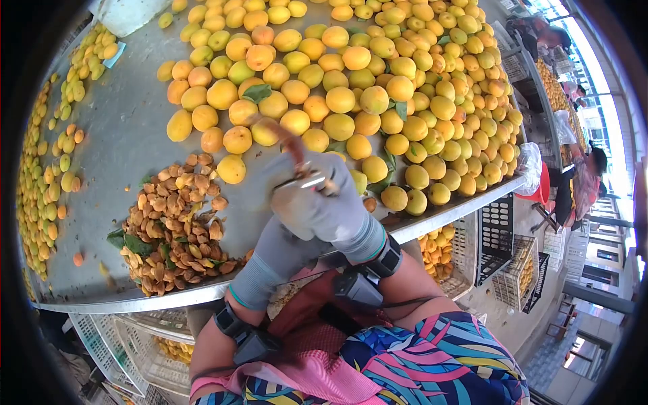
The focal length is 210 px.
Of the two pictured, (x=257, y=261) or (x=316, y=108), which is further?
(x=316, y=108)

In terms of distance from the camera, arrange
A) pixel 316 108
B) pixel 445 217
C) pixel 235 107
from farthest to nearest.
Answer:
1. pixel 445 217
2. pixel 316 108
3. pixel 235 107

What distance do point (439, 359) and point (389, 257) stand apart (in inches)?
5.55

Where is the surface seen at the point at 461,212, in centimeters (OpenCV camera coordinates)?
(25.7, 0.5, 35.9)

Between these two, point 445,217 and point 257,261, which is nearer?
point 257,261

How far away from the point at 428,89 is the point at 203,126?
1.369ft

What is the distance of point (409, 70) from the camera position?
28.7 cm

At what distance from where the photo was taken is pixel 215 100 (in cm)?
24.2

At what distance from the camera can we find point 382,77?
12.51 inches

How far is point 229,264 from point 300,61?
1.146 feet

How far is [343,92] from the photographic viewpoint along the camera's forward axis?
27.5 centimetres

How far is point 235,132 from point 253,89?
7.4 cm

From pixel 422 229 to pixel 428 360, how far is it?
0.713 feet

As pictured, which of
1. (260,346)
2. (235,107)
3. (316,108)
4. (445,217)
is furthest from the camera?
(445,217)

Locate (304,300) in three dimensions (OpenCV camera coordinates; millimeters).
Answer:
(-63, 201, 426)

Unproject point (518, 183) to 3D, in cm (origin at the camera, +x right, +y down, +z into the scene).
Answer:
(54.7, -7.8, 42.6)

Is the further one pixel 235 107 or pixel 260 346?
pixel 235 107

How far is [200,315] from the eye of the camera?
249mm

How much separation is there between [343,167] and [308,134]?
16.1cm

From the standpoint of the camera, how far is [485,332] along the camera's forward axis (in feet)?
0.560

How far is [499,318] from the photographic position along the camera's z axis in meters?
1.208

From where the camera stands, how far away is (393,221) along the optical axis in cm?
36.5

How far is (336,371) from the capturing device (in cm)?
20.5
